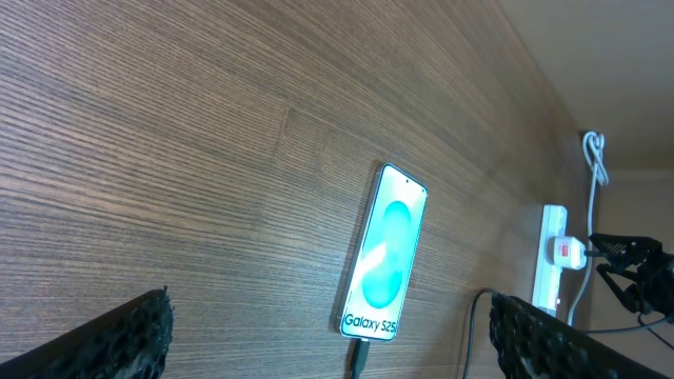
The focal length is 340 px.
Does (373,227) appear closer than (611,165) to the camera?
Yes

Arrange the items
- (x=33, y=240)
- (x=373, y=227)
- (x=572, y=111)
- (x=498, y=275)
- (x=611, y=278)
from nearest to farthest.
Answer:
(x=33, y=240) → (x=373, y=227) → (x=498, y=275) → (x=611, y=278) → (x=572, y=111)

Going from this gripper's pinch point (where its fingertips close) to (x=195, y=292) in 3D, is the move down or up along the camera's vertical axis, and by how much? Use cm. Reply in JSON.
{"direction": "down", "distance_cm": 2.5}

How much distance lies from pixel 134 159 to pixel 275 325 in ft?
0.450

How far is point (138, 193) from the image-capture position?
176 mm

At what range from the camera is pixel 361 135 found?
286 millimetres

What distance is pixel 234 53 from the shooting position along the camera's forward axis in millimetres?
211

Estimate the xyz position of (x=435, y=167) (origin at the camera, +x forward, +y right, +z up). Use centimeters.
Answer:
(36.2, 10.3, 2.4)

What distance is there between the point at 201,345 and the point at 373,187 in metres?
0.172

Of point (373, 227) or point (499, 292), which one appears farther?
point (499, 292)

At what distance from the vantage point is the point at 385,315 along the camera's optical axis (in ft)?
0.969

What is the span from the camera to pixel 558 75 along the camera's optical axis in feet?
1.905

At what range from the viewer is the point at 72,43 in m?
0.158

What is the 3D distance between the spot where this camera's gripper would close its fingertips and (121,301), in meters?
0.134

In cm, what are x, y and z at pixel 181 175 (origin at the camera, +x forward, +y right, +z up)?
(19.1, -8.8, 0.8)

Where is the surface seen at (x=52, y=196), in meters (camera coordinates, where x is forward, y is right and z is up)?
(0.153, -0.129, -0.003)

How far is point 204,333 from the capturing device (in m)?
0.200

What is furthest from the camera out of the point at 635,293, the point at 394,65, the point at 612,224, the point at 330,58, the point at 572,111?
the point at 612,224

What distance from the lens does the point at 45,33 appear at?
5.96 inches

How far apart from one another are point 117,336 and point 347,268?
0.213 metres

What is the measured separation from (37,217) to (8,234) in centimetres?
1.1

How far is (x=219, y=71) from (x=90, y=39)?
64 millimetres

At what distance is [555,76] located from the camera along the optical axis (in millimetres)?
586

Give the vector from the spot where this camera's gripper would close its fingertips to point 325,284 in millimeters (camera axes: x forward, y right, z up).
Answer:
(166, -8, -39)

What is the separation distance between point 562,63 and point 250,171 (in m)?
0.571

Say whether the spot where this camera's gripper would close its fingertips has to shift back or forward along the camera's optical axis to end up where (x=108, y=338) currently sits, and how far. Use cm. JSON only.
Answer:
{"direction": "back", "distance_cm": 2.5}

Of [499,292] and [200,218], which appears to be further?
[499,292]
